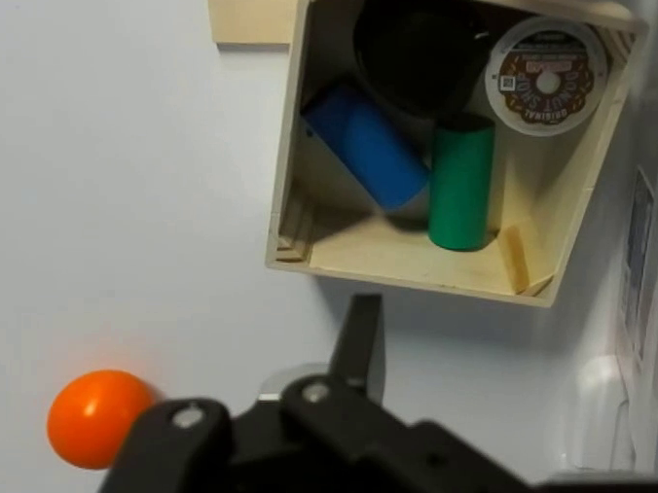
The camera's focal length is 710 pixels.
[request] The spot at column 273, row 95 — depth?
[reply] approx. 34.4 cm
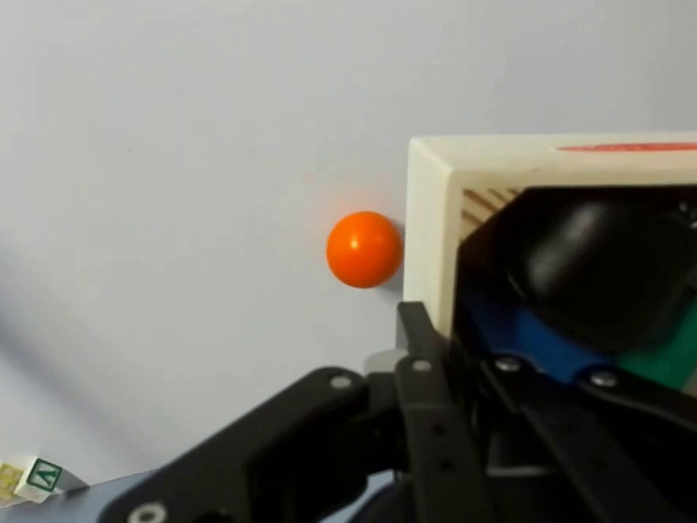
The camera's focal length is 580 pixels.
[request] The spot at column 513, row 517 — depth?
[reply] approx. 8.6 cm
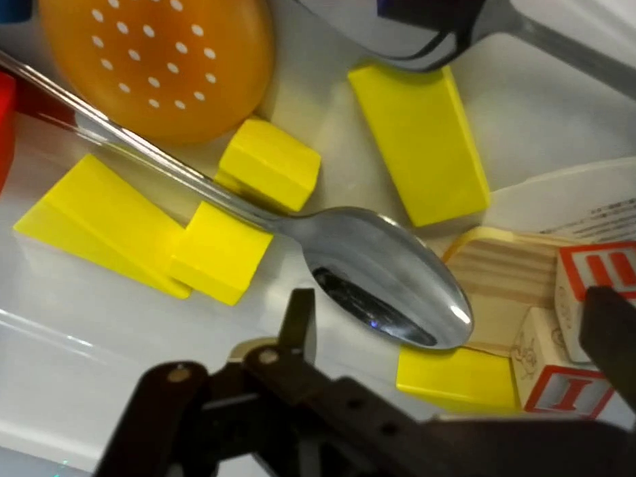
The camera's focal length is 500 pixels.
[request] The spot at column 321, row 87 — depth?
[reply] approx. 17.3 cm
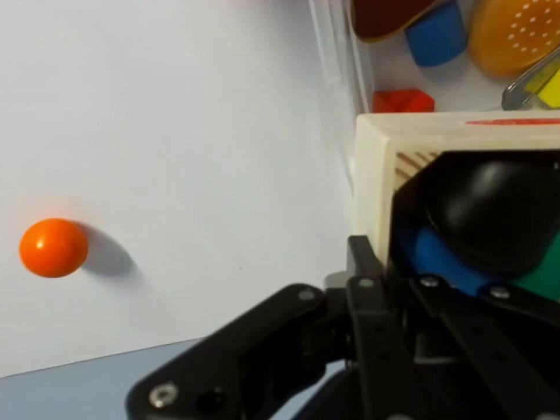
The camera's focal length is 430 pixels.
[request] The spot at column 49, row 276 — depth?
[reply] approx. 37.2 cm
